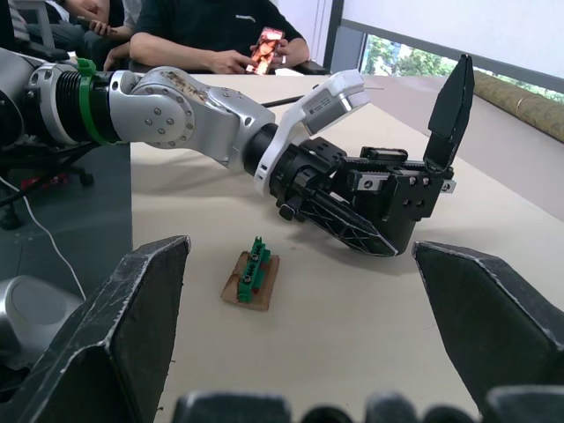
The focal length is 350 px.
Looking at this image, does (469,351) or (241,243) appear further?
(241,243)

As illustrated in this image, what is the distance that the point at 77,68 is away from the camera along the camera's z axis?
26.3 cm

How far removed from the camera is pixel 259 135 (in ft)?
0.90

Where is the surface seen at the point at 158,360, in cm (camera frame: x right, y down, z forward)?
(-2.7, 3.3, 7.5)

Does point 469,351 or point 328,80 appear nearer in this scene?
point 469,351

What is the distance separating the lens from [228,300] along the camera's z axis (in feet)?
0.70

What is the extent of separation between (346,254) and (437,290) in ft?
0.55

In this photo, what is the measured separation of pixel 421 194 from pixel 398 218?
2.2cm

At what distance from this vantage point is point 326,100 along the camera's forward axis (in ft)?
0.76

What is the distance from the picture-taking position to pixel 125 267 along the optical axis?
72 mm

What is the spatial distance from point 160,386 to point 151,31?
1.11 meters

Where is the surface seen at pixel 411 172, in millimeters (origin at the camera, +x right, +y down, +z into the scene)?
(86, -26, 229)

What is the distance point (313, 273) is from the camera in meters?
0.24

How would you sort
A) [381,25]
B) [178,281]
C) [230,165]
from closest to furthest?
[178,281]
[230,165]
[381,25]

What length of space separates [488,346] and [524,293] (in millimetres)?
14

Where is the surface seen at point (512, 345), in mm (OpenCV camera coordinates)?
(44, 26, 66)

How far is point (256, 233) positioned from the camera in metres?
0.27

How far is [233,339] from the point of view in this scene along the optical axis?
0.627 ft

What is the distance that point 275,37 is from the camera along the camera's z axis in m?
0.90

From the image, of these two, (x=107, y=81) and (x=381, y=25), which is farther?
(x=381, y=25)

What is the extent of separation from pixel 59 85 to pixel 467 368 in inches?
11.91

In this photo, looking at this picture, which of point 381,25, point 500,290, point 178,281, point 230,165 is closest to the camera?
point 500,290

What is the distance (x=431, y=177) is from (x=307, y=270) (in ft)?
0.34
